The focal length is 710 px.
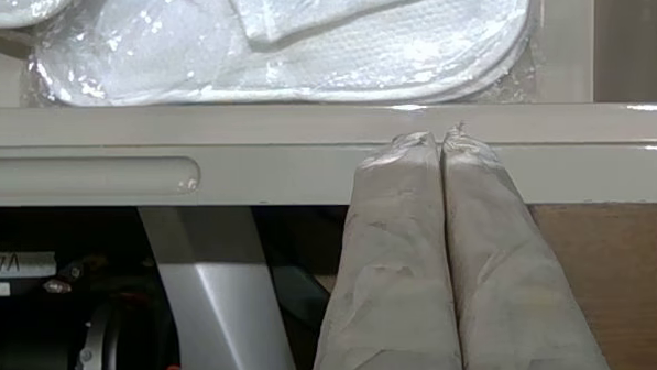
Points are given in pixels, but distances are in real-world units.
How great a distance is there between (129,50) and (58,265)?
0.271m

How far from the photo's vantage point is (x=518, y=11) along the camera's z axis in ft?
1.185

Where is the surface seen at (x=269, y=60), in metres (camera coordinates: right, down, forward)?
(-0.030, -0.065, 0.373)

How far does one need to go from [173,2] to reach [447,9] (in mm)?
143

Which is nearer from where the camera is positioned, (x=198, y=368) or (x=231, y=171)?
(x=231, y=171)

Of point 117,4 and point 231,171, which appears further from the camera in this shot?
point 117,4

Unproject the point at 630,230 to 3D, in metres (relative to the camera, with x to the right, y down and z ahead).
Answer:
(0.343, 0.052, 0.774)

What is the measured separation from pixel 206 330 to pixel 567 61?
341mm

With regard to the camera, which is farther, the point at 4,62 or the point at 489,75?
the point at 4,62

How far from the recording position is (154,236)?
0.562m

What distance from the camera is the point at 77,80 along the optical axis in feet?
1.258

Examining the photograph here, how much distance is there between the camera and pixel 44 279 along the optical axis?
1.927 feet

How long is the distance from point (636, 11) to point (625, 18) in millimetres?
19

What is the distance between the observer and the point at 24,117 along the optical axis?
0.224 metres

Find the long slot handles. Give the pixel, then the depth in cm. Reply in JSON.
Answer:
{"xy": [3, 175], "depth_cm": 22.2}

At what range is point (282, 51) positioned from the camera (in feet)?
1.218

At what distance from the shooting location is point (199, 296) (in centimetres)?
56.1

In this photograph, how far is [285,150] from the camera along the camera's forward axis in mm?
213
